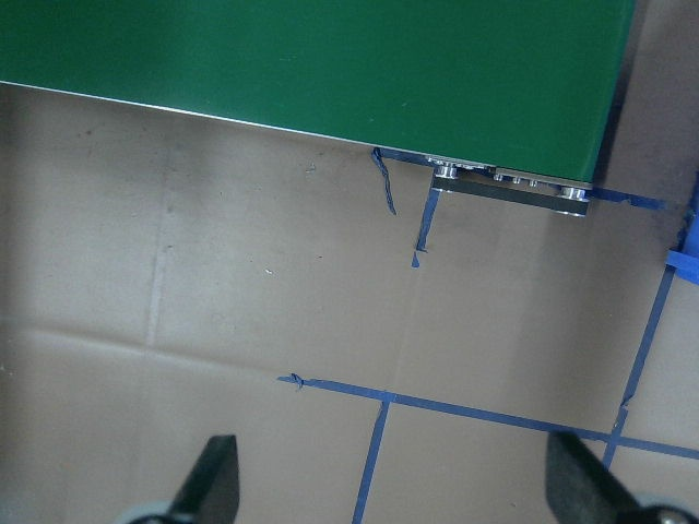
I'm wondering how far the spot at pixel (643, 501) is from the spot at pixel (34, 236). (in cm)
around 67.9 centimeters
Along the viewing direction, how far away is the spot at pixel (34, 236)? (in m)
around 0.496 meters
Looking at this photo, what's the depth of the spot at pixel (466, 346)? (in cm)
around 50.5 centimeters
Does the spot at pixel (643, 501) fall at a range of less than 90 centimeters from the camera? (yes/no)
yes
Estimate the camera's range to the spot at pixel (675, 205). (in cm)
around 47.4 centimeters
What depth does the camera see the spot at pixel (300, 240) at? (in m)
around 0.490 meters
